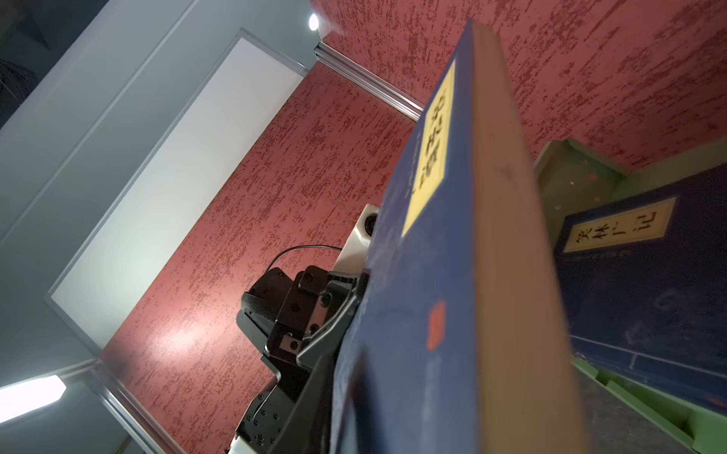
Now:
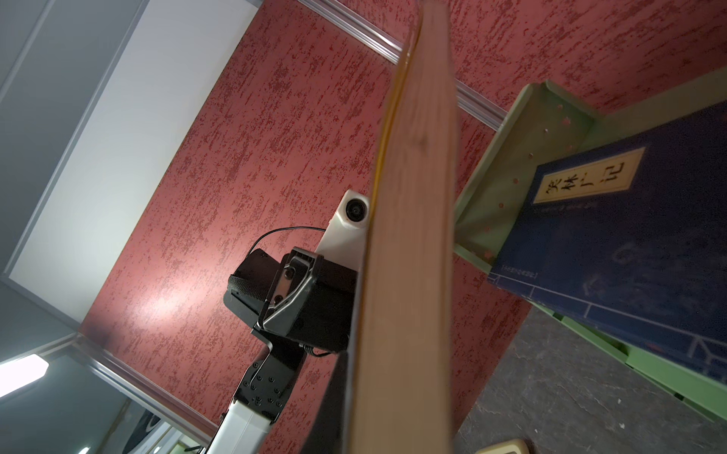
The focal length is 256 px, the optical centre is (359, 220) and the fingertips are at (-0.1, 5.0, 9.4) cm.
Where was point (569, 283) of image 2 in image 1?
[610, 332]
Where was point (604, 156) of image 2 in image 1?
[635, 206]
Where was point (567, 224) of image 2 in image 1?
[601, 272]
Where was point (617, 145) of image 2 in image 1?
[647, 195]
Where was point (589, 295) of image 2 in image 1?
[633, 344]
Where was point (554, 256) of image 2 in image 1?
[590, 304]
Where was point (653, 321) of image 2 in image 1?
[709, 370]
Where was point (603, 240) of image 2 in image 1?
[642, 287]
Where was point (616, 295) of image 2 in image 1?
[663, 343]
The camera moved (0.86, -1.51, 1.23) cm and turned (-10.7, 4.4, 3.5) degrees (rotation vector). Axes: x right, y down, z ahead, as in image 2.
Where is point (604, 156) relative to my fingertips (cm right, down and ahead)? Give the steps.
Same point in image 1: (635, 206)
Lens distortion: small, but non-square pixels can throw off triangulation
Depth by eye ≈ 20.1 cm
Right of the camera ≈ 19.4 cm
Down from the camera ≈ -4.7 cm
Offset = (right, down, depth) − fingertips = (19.4, -4.7, 20.1) − (-0.1, 5.0, 9.4) = (19.5, -9.7, 10.7) cm
Would the fingertips close on that exact spot? no
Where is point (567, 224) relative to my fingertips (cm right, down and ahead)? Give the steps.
Same point in image 1: (601, 272)
Lens distortion: small, but non-square pixels can throw off triangulation
Depth by eye ≈ 20.5 cm
Right of the camera = (x − centre x) × depth / focal length = (567 − 359) × 20.5 / 256 = 16.7 cm
Down from the camera = (y − centre y) × depth / focal length = (224 − 220) × 20.5 / 256 = 0.3 cm
Offset = (right, down, depth) − fingertips = (16.7, 0.3, 20.5) − (-0.1, 5.0, 9.4) = (16.8, -4.7, 11.1) cm
Would the fingertips close on that exact spot? no
